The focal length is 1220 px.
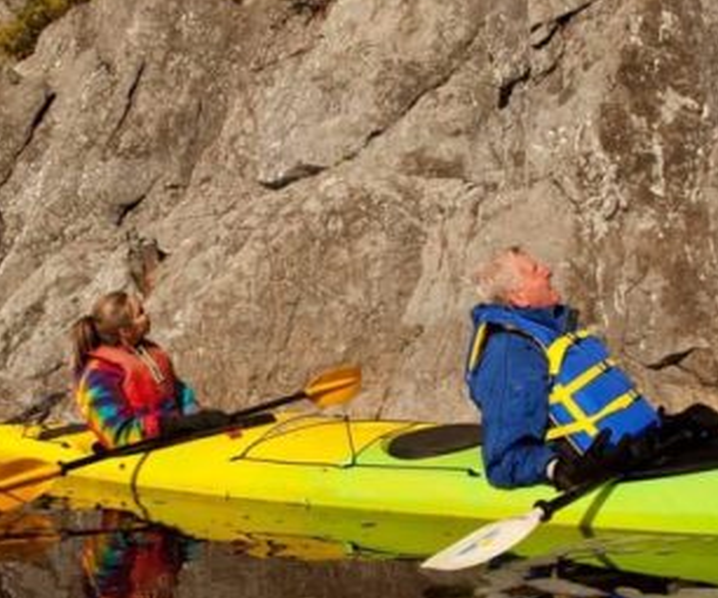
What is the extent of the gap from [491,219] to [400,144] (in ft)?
5.76

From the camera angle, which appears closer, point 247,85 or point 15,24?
point 247,85

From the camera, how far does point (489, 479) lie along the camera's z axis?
21.3 feet

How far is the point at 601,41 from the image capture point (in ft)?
32.5

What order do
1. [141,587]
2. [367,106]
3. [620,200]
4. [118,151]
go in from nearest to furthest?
[141,587] < [620,200] < [367,106] < [118,151]

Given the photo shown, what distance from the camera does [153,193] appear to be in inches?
544

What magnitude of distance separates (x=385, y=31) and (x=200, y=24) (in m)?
3.25

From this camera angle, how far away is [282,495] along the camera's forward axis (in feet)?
25.2

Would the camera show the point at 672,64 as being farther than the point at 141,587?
Yes

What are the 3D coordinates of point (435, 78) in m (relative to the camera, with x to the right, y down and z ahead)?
(0.73, -2.12, 11.73)

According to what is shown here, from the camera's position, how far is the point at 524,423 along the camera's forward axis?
6097mm

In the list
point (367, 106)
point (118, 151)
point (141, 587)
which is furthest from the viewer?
point (118, 151)

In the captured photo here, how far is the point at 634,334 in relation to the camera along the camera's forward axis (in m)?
9.04

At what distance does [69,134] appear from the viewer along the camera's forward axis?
1443 cm

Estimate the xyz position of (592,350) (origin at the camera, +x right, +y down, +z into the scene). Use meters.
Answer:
(1.15, 0.25, 6.15)

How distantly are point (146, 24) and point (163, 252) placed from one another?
361cm

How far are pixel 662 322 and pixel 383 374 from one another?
249 cm

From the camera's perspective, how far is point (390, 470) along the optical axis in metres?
7.21

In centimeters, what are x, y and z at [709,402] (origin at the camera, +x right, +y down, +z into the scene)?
(247, 73, 884)

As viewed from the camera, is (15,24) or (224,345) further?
(15,24)

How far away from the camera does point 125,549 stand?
6629 millimetres

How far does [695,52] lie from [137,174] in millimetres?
6755

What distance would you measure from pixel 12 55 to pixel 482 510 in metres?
12.3
